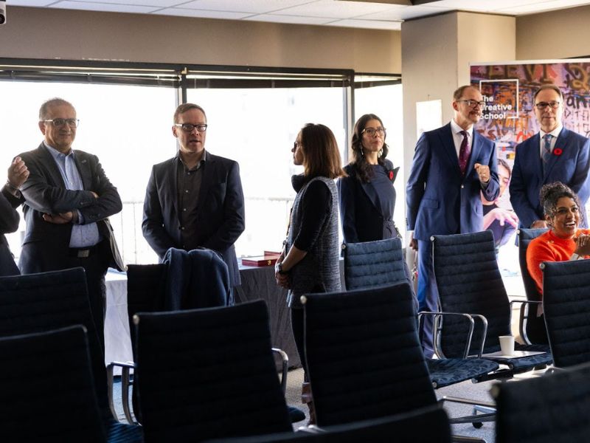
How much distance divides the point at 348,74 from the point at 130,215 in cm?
247

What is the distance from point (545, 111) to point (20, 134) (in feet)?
13.4

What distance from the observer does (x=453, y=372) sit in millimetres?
3994

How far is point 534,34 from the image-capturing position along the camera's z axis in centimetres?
798

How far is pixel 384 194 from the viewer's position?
518 cm

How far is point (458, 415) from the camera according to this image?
189 inches

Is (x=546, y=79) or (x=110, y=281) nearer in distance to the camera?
(x=110, y=281)

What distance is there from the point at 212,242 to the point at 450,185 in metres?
1.93

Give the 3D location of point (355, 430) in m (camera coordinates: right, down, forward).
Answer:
(0.10, 0.35, 1.50)

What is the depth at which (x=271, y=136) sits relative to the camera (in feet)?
27.7

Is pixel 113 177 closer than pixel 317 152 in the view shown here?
No

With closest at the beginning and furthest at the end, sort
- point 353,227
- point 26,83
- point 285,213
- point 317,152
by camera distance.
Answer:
point 317,152, point 353,227, point 26,83, point 285,213

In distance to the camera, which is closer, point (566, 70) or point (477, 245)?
point (477, 245)

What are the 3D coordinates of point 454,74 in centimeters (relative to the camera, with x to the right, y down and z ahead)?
(137, -126, 760)

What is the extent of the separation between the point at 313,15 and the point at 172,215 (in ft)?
11.7

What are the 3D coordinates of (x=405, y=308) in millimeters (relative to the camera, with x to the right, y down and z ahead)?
(378, 297, 3047)

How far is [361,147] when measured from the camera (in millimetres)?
5242

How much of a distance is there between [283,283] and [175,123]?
3.46ft

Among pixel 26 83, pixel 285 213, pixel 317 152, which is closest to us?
pixel 317 152

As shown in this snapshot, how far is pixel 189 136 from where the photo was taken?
4555mm

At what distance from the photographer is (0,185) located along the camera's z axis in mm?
7406

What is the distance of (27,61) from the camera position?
6988 millimetres

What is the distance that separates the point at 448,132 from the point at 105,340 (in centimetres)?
255
